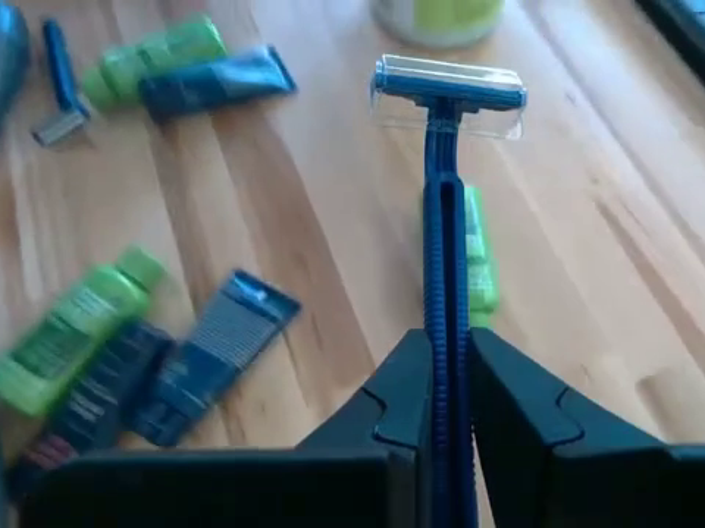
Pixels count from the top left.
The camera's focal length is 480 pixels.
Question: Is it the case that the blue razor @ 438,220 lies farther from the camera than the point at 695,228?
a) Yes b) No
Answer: b) No

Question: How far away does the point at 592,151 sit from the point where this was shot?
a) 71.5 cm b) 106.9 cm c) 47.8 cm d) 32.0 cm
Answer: d) 32.0 cm

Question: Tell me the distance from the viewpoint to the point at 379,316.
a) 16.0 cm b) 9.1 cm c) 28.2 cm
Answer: c) 28.2 cm

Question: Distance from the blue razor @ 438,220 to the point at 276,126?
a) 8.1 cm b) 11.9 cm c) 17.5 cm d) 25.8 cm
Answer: d) 25.8 cm

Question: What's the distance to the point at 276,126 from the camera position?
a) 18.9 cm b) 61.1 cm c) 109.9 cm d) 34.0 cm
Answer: d) 34.0 cm

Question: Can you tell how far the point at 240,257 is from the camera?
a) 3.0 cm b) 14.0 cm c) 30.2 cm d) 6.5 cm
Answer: c) 30.2 cm

